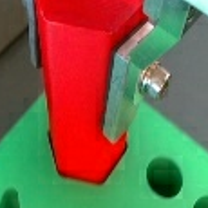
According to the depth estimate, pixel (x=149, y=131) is one hundred ninety-five millimetres from the camera.
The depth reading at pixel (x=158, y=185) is two hundred two millimetres.
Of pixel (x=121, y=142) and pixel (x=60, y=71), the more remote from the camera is pixel (x=121, y=142).
